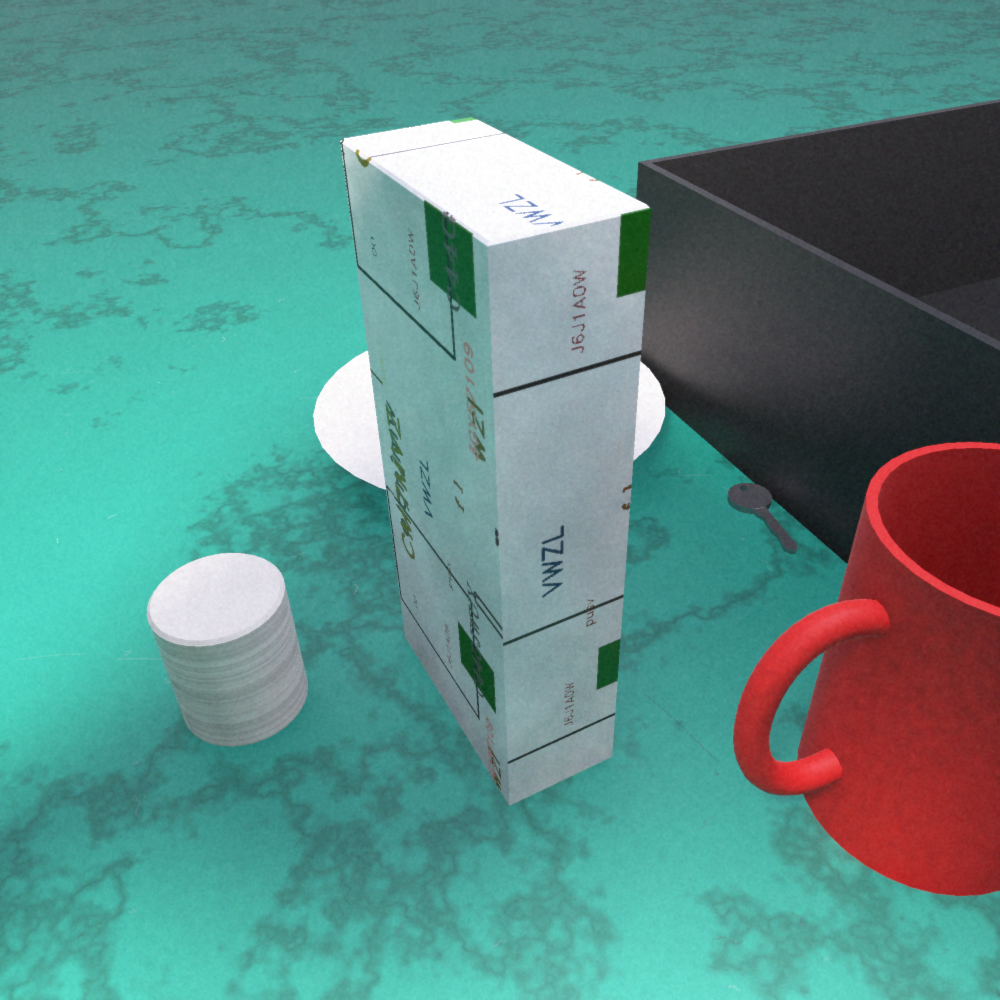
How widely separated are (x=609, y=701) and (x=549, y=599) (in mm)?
60

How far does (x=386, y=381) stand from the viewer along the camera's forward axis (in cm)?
27.7

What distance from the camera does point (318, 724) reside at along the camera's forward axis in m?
0.33

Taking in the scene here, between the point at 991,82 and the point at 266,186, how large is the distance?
0.83 metres

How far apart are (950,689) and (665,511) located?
204 millimetres

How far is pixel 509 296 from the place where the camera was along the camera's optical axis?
0.633 ft

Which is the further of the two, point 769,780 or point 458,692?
point 458,692

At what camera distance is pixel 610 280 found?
0.20 metres

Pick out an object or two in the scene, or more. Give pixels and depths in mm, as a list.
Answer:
- box [504, 427]: 212 mm
- cylinder [229, 647]: 294 mm

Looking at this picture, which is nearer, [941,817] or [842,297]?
[941,817]

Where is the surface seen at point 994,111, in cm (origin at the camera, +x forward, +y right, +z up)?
(53.0, 28.9, 22.7)

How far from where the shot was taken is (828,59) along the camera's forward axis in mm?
1158

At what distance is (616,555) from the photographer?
257 millimetres

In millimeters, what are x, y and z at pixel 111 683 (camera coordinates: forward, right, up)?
(349, -150, -71)

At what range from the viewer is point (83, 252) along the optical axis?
27.77 inches

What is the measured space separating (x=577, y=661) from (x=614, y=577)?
31mm

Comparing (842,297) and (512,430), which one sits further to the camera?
(842,297)

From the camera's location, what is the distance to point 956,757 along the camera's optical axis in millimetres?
238
